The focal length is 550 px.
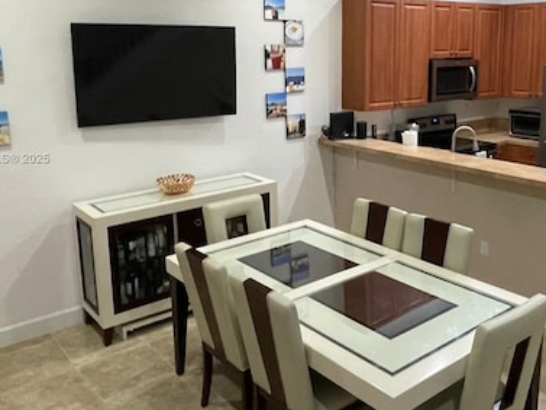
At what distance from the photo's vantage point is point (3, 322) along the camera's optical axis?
382 cm

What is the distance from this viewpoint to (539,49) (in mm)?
5407

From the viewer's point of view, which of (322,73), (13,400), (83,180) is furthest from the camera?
(322,73)

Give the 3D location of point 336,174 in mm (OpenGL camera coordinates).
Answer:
(612, 294, -5197)

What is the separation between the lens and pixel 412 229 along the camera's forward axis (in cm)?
298

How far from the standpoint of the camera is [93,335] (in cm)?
393

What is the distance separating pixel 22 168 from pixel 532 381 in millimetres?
3162

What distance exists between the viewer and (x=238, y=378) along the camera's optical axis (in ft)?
10.9

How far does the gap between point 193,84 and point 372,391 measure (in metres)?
2.83

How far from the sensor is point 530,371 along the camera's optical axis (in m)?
2.16

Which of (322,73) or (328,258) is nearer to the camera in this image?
(328,258)

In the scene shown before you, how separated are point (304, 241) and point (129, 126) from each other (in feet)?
5.23

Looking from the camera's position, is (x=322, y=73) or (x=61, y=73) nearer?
(x=61, y=73)

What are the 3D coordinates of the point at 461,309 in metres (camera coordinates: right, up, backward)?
(0.82, -0.45, -2.36)

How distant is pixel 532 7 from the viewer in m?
5.38

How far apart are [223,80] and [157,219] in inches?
47.2

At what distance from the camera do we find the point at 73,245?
13.0 ft

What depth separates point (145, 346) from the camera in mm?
3759

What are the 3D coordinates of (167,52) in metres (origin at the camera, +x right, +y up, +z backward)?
(-0.74, 1.08, -3.93)

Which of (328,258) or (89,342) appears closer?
(328,258)

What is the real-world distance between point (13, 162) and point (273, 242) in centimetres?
173

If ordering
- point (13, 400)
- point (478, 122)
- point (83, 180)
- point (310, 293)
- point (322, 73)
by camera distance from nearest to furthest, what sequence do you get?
point (310, 293) → point (13, 400) → point (83, 180) → point (322, 73) → point (478, 122)

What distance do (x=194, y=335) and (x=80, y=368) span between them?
72 centimetres
